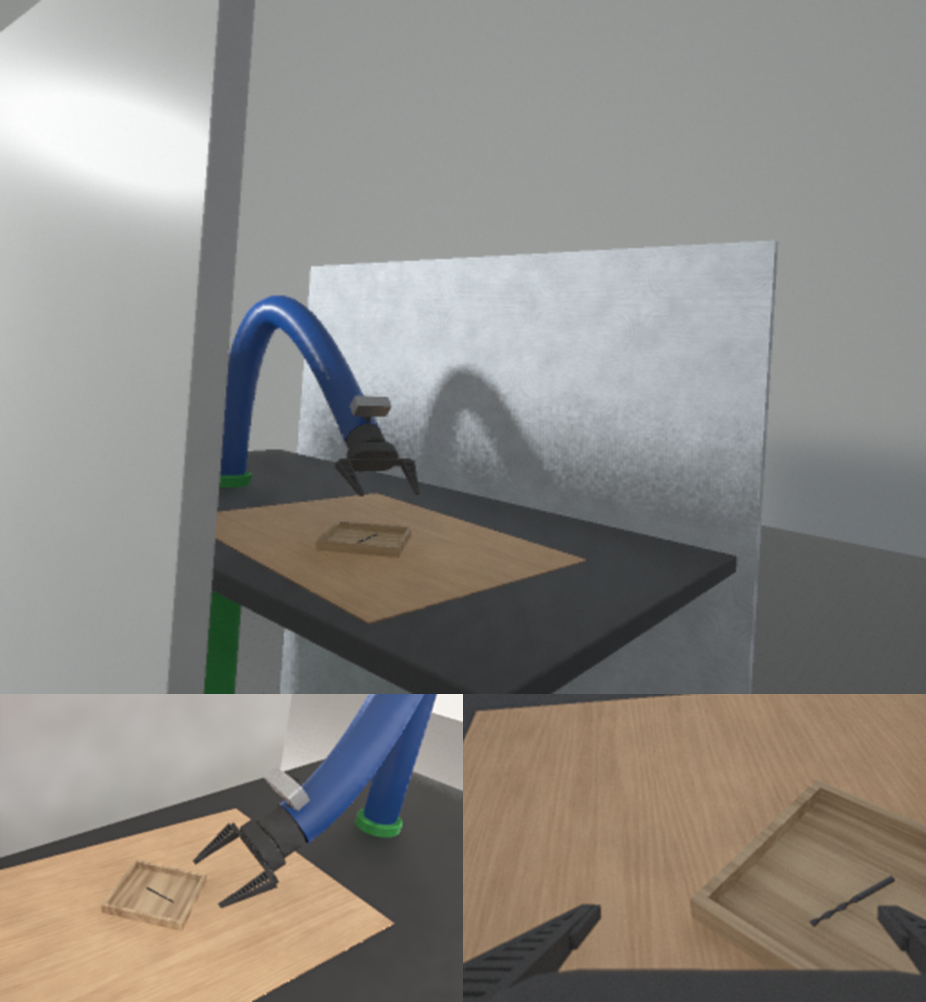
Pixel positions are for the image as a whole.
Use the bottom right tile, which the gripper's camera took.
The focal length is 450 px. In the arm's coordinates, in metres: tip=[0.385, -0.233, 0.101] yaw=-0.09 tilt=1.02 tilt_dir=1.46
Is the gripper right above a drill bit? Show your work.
Drill bit: pixel (854, 899)
Going straight down, the gripper lands at: (735, 995)
Error right in the picture ~ 0.059 m
Error up in the picture ~ 0.048 m
Picture right, in the arm's axes = (cos(yaw), sin(yaw)) = (cos(-0.09), sin(-0.09)) = (0.996, -0.090)
Picture up, in the arm's axes = (-sin(yaw), cos(yaw)) = (0.090, 0.996)
Move = error right * picture right + error up * picture up = 0.059 * (0.996, -0.090) + 0.048 * (0.090, 0.996) = (0.063, 0.042) m
Target = tip + move = (0.385, -0.233) + (0.063, 0.042) = (0.448, -0.191) m
Length of the move = sqrt(0.063**2 + 0.042**2) = 0.076 m
Lined up (within 0.02 m)? 0.076 >= 0.02, so no
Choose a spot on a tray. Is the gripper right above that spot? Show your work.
Tray: pixel (836, 868)
Going straight down, the gripper lands at: (735, 995)
Error right in the picture ~ 0.054 m
Error up in the picture ~ 0.071 m
Picture right, in the arm's axes = (cos(yaw), sin(yaw)) = (cos(-0.09), sin(-0.09)) = (0.996, -0.090)
Picture up, in the arm's axes = (-sin(yaw), cos(yaw)) = (0.090, 0.996)
Move = error right * picture right + error up * picture up = 0.054 * (0.996, -0.090) + 0.071 * (0.090, 0.996) = (0.060, 0.066) m
Target = tip + move = (0.385, -0.233) + (0.060, 0.066) = (0.445, -0.167) m
Length of the move = sqrt(0.060**2 + 0.066**2) = 0.089 m
Lined up (within 0.02 m)? 0.089 >= 0.02, so no
